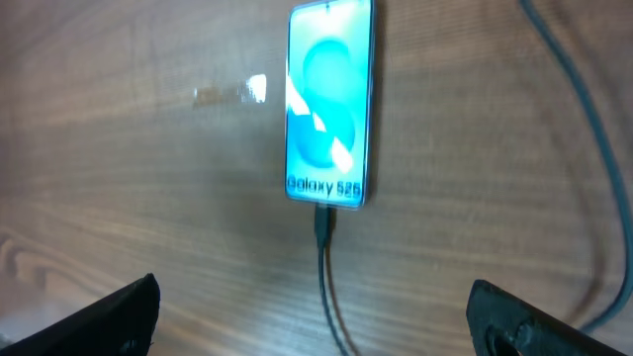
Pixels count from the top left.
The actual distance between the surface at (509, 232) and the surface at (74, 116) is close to 533 mm.
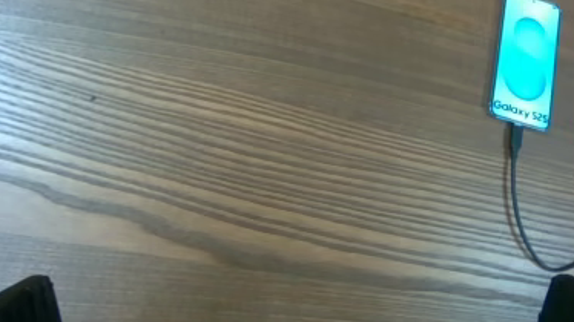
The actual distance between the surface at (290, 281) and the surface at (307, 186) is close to 83 mm.
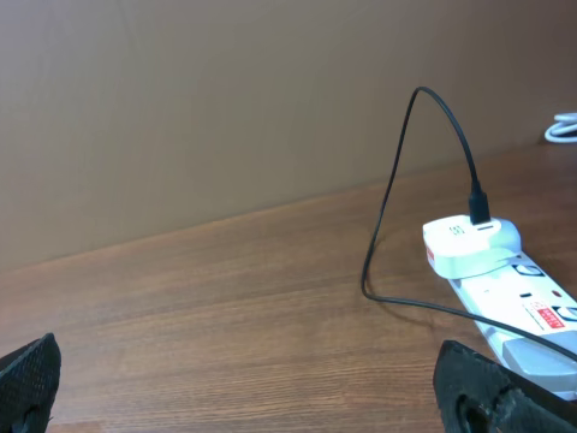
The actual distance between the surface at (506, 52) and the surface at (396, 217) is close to 264 mm.
